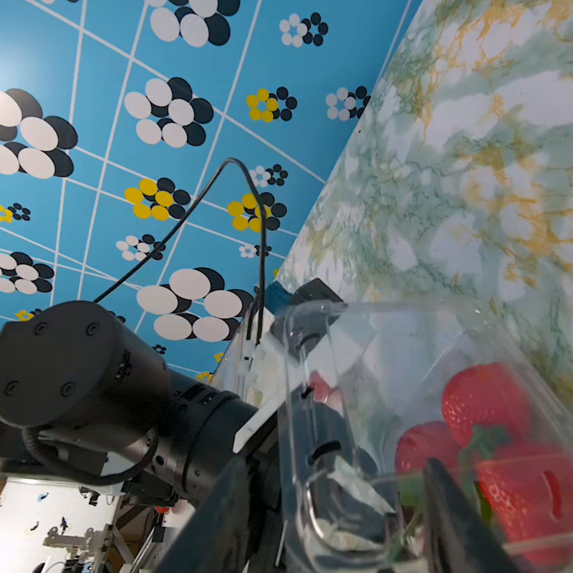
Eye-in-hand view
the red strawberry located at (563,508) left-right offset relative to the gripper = Right: 8.2 centimeters
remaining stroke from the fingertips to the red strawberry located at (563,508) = 1.8 centimeters
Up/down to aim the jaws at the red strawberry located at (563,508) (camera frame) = Down
